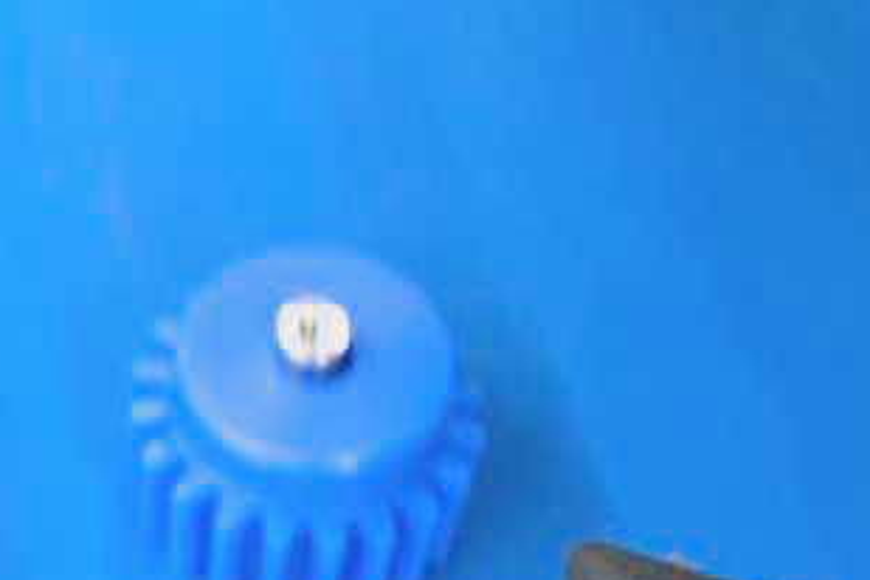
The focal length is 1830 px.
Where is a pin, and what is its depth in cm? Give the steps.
Position in the image: (311, 336)
Endpoints: (274, 335), (353, 335)
Apparent size = 353 − 274 = 79 px
Physical size ≈ 1.4 cm
Depth = focal length × physical size ÷ apparent size = 1830 × 1.4 ÷ 79 = 32.4 cm
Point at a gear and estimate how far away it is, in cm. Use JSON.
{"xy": [311, 471], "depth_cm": 30.5}
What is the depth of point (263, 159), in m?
0.40
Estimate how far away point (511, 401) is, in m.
0.37
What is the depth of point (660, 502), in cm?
35.9
